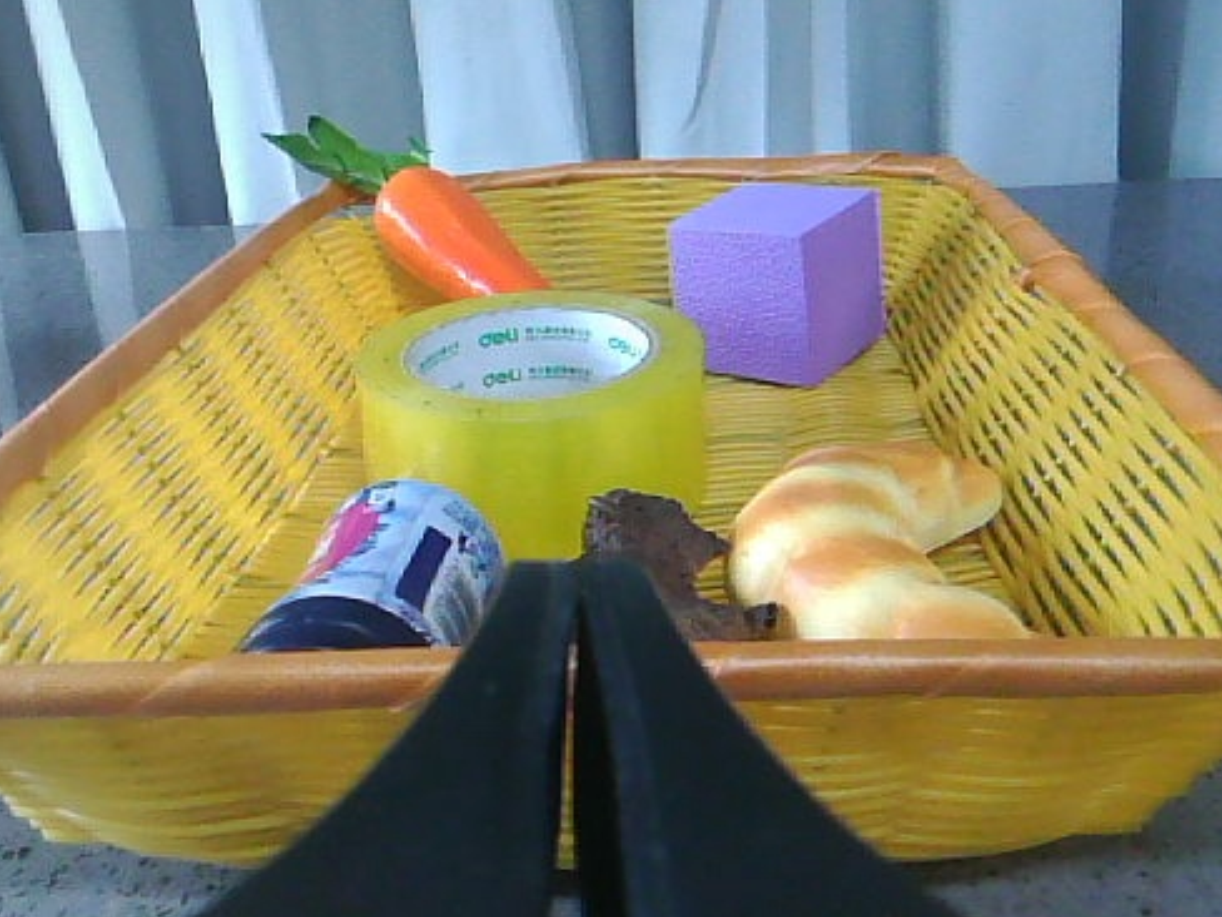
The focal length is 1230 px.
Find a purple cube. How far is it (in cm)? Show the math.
Position in the image: (780, 284)
Edges: (671, 292), (886, 279)
Size in pixels = √((886 - 671)² + (292 - 279)²) = 215 px
Actual size ≈ 8.5 cm
Depth = focal length · actual size / size in pixels = 1230 · 8.5 / 215 = 48.6 cm
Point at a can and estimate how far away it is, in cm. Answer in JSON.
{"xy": [381, 569], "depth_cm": 28.1}
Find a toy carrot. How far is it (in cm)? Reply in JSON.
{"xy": [454, 229], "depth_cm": 51.3}
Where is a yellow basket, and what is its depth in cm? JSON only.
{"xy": [1085, 665], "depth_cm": 18.9}
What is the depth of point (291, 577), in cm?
36.4
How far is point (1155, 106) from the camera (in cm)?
72.0
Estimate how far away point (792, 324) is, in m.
0.456
